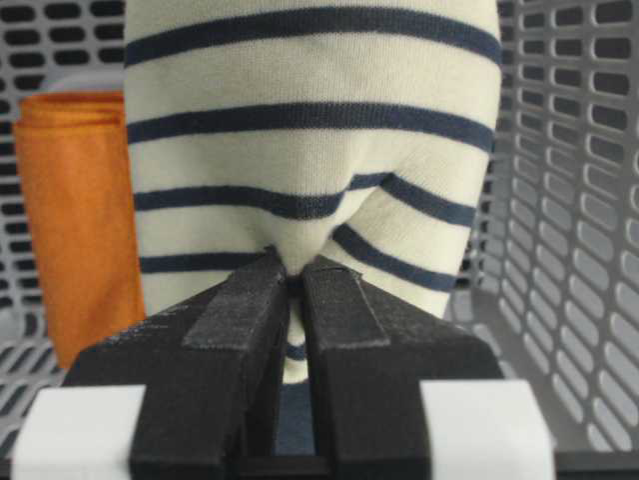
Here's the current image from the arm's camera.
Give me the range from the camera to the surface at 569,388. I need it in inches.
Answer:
Somewhere near 13.2 in.
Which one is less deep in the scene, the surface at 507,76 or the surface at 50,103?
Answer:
The surface at 50,103, it seems.
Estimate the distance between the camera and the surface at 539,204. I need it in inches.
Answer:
About 14.3 in from the camera.
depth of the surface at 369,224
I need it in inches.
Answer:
6.6 in from the camera.
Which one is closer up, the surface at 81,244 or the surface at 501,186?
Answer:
The surface at 81,244 is the nearer one.
